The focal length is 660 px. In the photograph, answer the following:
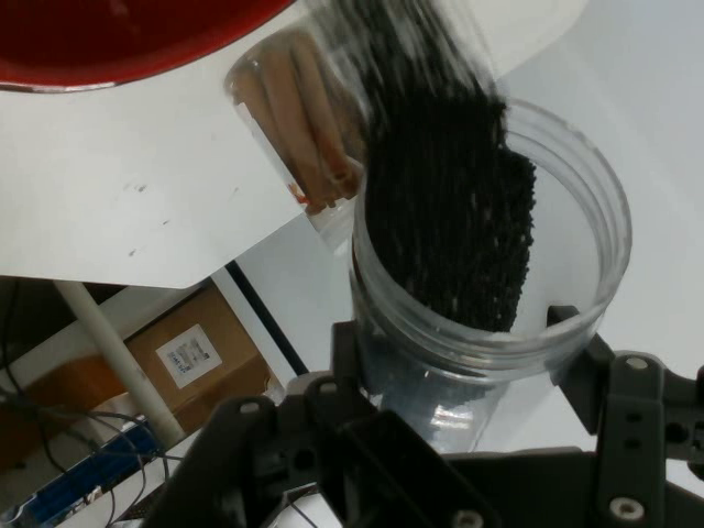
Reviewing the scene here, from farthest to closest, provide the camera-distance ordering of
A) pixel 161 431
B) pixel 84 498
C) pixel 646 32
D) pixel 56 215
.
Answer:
pixel 84 498, pixel 161 431, pixel 646 32, pixel 56 215

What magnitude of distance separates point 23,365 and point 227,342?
376 mm

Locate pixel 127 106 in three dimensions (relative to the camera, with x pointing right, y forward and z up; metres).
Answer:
(-0.117, 0.346, 0.081)

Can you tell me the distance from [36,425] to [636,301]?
1.102m

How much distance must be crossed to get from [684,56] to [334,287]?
0.668 metres

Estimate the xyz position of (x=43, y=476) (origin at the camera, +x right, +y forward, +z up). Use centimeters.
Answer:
(-58.7, 127.4, -40.5)

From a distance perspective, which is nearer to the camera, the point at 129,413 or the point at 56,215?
the point at 56,215

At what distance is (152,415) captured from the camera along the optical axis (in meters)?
1.164

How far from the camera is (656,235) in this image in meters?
1.074

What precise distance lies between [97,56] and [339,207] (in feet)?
0.619

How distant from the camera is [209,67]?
1.187ft

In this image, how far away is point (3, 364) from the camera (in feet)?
4.213

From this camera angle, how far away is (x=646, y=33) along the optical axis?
104.1 centimetres

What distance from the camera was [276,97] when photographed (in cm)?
37.0

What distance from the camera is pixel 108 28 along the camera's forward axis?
19.4cm

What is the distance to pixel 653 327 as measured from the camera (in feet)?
3.584

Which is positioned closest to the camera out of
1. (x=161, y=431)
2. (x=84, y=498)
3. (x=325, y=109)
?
(x=325, y=109)

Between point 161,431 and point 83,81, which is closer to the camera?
point 83,81

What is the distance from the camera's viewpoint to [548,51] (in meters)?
1.091

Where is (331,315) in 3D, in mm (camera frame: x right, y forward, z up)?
(-38, 1189, -93)

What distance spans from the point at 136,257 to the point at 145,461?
748mm

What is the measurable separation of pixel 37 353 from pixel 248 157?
36.18 inches
